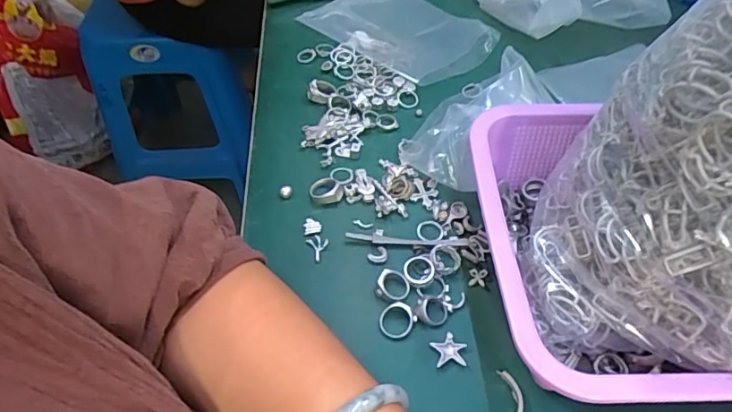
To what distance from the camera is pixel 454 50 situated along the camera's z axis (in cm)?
53.7

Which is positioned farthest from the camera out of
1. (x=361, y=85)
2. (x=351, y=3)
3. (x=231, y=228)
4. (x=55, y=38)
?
(x=55, y=38)

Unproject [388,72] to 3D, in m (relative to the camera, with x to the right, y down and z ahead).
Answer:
(0.024, -0.139, 0.534)

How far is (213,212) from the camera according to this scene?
30.7cm

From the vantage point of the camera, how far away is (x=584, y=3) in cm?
52.4

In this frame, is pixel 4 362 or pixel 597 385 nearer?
pixel 4 362

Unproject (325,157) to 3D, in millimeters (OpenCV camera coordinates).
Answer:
(-37, -44, 463)

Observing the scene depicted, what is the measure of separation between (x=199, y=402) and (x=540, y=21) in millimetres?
464

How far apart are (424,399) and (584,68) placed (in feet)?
1.371

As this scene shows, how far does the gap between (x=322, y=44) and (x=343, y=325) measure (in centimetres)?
32.9

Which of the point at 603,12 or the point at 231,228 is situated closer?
the point at 231,228

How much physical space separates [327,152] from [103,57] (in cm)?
79.0

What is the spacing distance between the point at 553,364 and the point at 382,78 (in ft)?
1.140

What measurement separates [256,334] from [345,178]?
191 mm

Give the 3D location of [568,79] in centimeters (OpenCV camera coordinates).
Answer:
(22.8, -14.3, 57.7)

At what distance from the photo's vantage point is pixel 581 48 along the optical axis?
1.933 feet

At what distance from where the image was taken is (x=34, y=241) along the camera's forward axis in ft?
0.637

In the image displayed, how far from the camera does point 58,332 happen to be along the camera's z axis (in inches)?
7.69

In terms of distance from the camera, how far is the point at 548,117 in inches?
15.38

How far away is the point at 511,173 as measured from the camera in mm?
420

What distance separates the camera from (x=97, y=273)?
22.4cm

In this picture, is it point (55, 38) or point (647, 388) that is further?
point (55, 38)

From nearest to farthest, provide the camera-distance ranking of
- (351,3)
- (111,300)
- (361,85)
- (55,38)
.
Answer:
(111,300) → (361,85) → (351,3) → (55,38)
